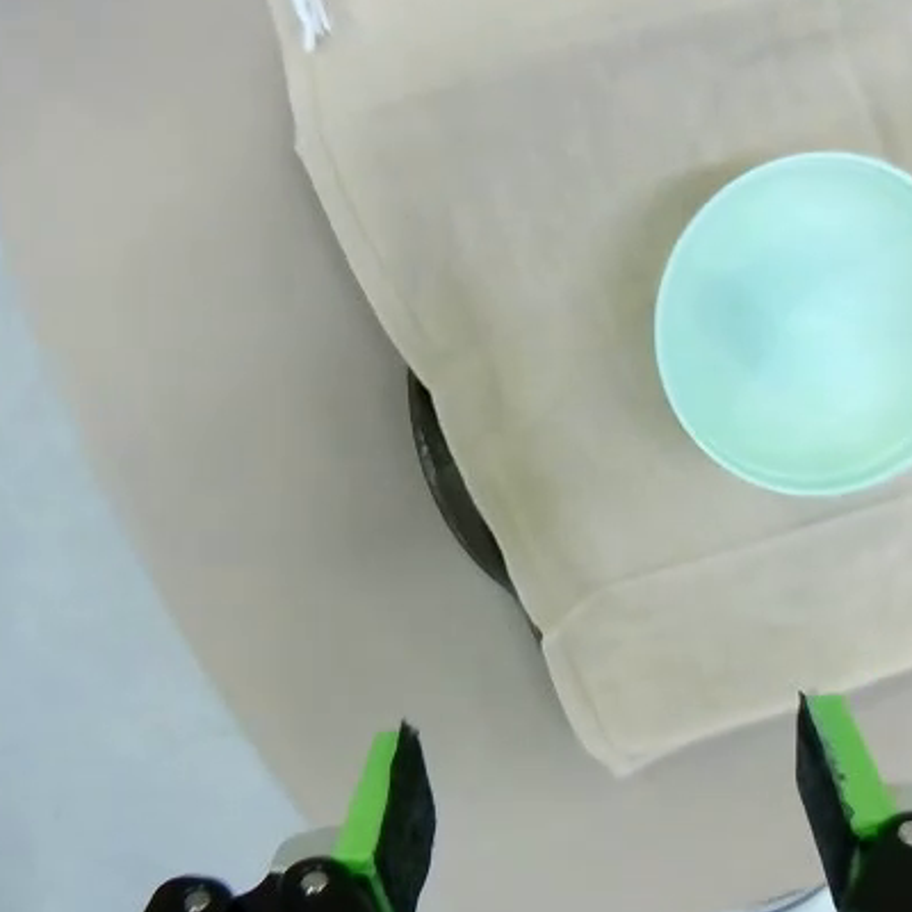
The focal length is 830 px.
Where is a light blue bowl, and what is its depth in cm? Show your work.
Pixel: (821, 297)
Opposite edges: (820, 153), (820, 493)
Size in pixels = 493 - 153 = 340 px
Physical size ~ 12.8 cm
Depth = focal length * physical size / size in pixels = 830 * 12.8 / 340 = 31.2 cm
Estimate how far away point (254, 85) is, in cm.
27.9
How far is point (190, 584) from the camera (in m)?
0.340
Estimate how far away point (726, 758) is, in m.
0.391
